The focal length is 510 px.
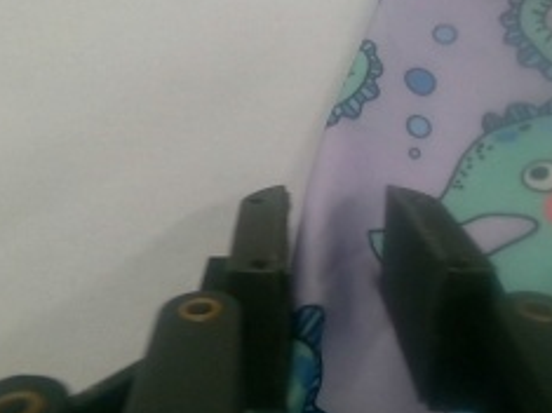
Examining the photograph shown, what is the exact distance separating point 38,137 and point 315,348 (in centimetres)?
8.5

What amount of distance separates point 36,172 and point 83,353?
0.04m

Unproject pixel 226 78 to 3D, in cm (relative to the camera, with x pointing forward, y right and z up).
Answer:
(13.4, -1.3, 3.3)

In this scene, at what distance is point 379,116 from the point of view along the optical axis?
0.374 ft

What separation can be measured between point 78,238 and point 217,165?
3.5 centimetres

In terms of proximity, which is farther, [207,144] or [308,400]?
[207,144]

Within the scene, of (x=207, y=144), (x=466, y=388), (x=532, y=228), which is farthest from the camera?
(x=207, y=144)

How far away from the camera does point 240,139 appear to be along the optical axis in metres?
0.13

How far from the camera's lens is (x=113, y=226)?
0.376 feet

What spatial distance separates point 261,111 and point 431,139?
0.139 ft

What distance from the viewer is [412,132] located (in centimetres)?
11.4

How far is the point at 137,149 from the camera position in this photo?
0.12 meters

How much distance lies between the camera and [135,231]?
0.374 ft

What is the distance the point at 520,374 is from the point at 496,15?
0.10m

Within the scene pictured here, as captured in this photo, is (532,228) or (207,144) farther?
(207,144)

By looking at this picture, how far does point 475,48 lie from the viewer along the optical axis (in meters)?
0.13

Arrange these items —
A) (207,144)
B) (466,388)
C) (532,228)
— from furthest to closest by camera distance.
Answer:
(207,144) → (532,228) → (466,388)

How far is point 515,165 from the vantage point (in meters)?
0.11

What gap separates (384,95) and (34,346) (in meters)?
0.09

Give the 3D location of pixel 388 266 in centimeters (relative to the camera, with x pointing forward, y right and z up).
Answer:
(9.4, 2.1, -1.1)

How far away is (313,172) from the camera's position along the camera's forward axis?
10.6 centimetres

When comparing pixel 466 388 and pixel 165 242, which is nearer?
pixel 466 388

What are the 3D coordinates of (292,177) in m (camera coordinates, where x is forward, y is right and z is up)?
(0.112, 0.004, 0.006)
